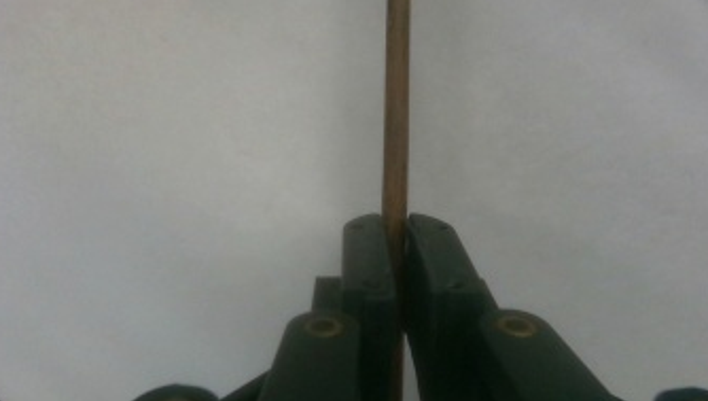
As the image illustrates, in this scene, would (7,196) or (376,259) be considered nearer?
(376,259)

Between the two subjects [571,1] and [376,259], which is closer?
[376,259]

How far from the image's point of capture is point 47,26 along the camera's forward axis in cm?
14.2

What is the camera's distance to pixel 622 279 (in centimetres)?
12.7

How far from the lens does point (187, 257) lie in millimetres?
133

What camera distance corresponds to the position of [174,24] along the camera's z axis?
14.1 centimetres

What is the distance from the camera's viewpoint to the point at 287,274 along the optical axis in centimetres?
13.1

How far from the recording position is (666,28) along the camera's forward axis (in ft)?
0.439

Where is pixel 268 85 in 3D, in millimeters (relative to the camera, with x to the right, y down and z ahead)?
(-25, -34, 137)

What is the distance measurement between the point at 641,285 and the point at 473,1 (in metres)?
0.094

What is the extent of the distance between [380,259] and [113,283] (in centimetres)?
9.3

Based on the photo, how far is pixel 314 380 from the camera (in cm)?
5.5

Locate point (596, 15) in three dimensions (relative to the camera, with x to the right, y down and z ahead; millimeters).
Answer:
(70, -53, 135)

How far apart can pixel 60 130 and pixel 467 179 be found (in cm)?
12.2

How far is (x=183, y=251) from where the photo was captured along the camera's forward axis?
0.133m

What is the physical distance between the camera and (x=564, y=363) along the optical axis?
0.058 meters

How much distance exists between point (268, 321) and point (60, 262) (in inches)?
2.53

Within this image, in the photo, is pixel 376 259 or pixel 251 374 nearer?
pixel 376 259

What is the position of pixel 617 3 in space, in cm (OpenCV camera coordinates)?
(7.7, -5.7, 13.5)

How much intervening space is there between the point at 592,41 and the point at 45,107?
16.3cm

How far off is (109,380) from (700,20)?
0.653ft
